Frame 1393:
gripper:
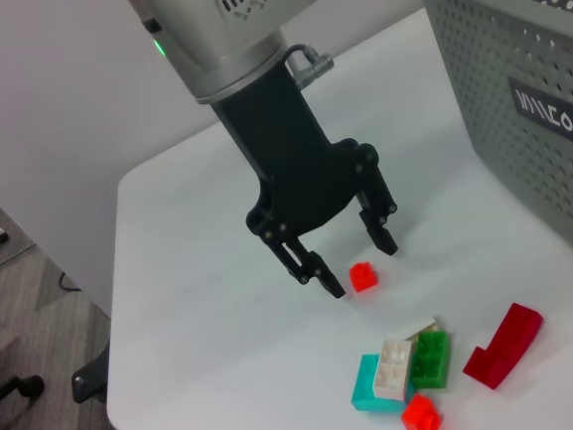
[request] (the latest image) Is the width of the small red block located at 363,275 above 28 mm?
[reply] No.
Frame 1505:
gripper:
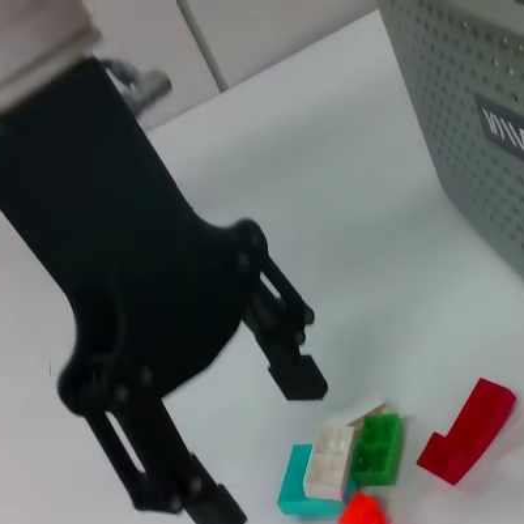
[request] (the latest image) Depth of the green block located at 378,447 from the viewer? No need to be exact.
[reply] Approximately 341 mm.
